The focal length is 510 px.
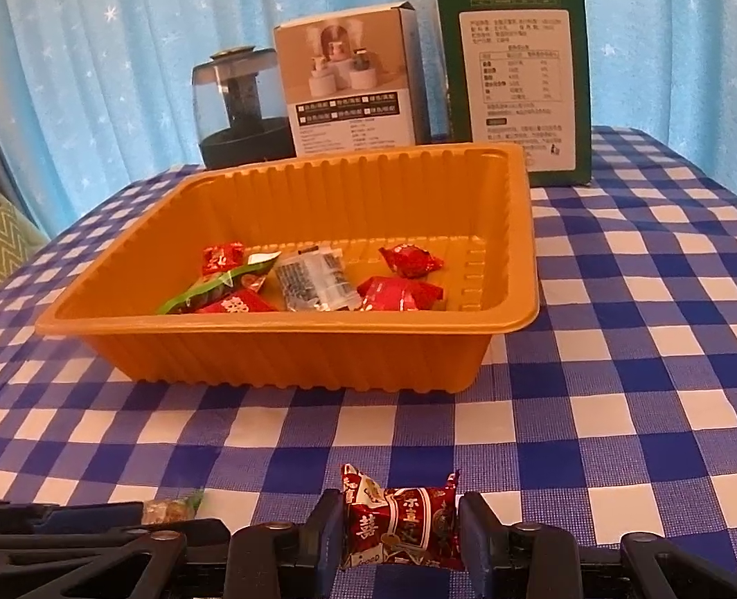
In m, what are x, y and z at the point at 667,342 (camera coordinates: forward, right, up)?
(0.250, 0.163, -0.019)

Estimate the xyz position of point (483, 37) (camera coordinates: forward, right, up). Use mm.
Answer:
(392, 91, 225)

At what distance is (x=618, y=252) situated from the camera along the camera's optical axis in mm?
331

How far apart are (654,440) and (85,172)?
1.357 m

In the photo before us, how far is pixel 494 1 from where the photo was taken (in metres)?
0.374

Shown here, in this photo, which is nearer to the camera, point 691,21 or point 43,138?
point 691,21

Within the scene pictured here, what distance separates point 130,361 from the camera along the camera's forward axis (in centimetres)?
28.0

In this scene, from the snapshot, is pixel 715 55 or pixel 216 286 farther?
pixel 715 55

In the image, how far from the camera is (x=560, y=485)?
189 millimetres

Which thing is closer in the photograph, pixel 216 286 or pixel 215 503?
pixel 215 503

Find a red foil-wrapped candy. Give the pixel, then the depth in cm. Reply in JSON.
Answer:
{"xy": [404, 528], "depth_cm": 12.6}

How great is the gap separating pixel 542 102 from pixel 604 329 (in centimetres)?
24.1

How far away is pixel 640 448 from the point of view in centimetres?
19.6

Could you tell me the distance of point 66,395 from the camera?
0.303 m

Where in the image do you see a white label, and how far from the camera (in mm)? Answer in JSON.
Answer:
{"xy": [514, 74], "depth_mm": 405}

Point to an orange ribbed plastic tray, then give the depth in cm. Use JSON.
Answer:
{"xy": [293, 358], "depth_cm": 24.6}

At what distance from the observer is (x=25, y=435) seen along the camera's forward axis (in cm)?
27.5

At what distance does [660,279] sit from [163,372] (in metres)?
0.315

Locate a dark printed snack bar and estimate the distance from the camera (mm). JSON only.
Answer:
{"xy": [310, 282], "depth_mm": 311}

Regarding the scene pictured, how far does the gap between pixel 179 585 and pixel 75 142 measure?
1.352 meters

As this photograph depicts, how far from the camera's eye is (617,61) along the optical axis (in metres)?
0.610

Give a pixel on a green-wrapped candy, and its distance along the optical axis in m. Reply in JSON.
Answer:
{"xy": [210, 292], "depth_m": 0.316}
